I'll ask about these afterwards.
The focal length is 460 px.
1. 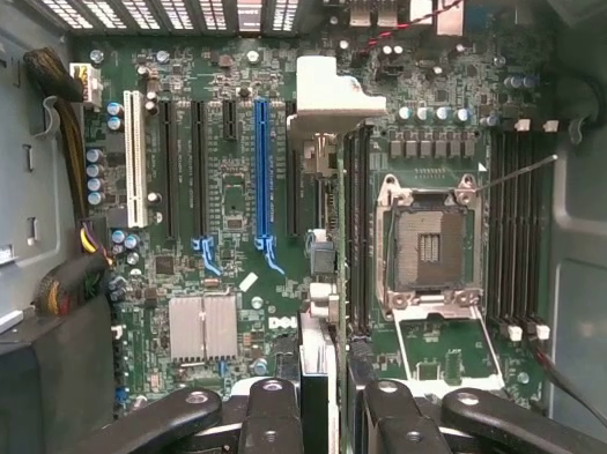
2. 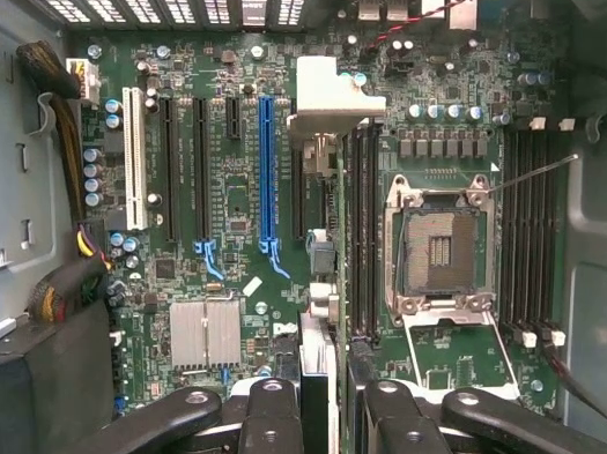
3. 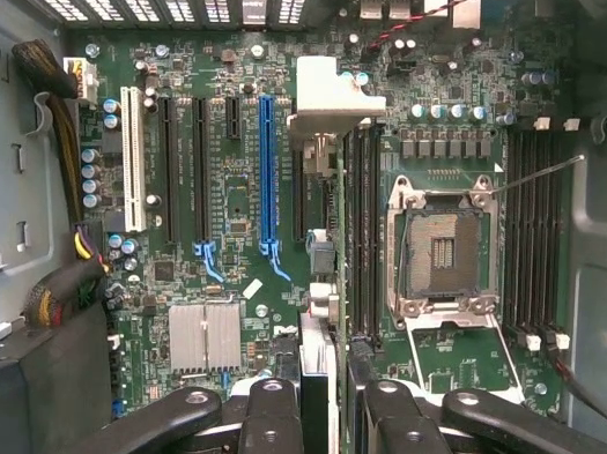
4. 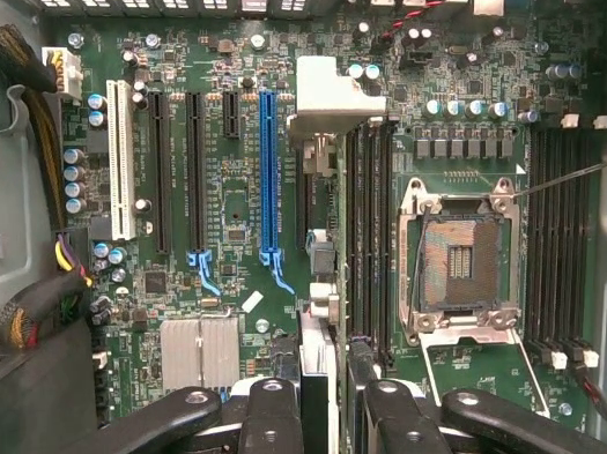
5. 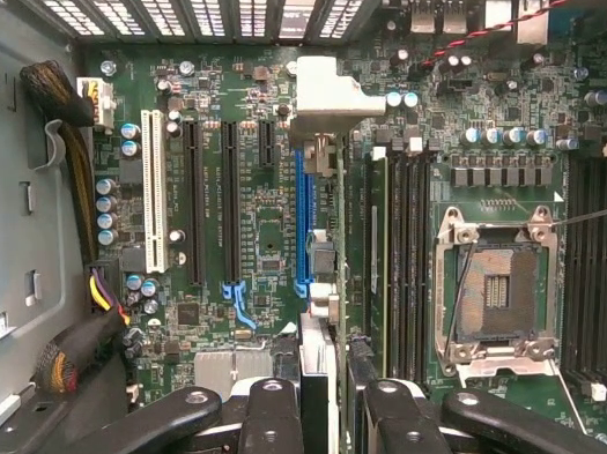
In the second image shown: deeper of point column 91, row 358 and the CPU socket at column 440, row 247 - the CPU socket at column 440, row 247
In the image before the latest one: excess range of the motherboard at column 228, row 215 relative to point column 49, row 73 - 65 millimetres
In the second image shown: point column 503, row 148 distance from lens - 309 millimetres
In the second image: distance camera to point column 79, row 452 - 82 millimetres
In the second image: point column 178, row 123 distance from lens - 284 millimetres
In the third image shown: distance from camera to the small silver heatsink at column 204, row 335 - 291 millimetres
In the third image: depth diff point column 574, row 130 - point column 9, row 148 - 92 millimetres
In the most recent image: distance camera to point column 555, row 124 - 271 millimetres
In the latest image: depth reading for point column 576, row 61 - 269 millimetres
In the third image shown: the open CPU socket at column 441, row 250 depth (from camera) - 304 millimetres
